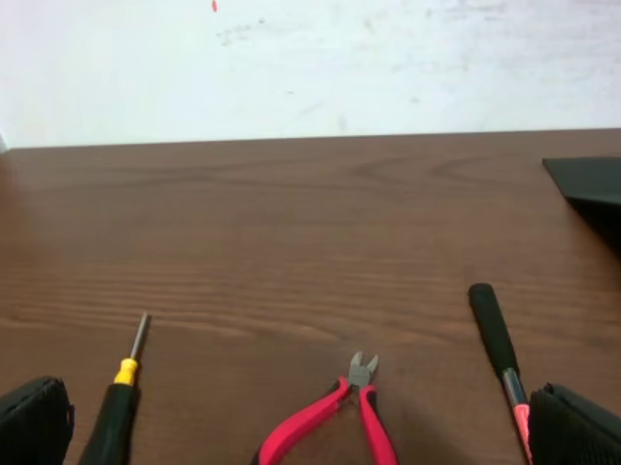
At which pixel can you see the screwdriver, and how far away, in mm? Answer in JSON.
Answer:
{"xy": [117, 413], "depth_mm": 275}

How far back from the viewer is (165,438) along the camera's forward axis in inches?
10.81

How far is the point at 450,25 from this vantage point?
52.8cm

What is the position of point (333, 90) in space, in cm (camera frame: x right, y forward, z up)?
(2.8, 58.6, 17.5)

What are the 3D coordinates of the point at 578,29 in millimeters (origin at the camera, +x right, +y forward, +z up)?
(289, 514, 219)

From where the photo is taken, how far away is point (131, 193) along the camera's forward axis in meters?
0.538

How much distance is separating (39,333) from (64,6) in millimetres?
420

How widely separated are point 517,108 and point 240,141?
0.348 meters

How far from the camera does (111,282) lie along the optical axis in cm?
40.3

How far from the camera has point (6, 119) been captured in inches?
26.28

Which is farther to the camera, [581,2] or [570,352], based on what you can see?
[581,2]

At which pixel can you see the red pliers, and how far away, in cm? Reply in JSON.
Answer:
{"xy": [301, 423], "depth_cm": 26.5}

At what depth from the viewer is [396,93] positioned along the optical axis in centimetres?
57.8

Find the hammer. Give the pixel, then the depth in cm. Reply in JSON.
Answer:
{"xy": [495, 340], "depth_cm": 30.6}

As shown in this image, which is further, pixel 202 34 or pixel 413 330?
pixel 202 34

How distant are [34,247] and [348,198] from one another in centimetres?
31.8

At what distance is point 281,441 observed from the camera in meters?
0.258

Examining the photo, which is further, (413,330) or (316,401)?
(413,330)

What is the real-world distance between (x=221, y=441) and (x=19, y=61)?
0.593 metres

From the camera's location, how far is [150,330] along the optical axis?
351mm
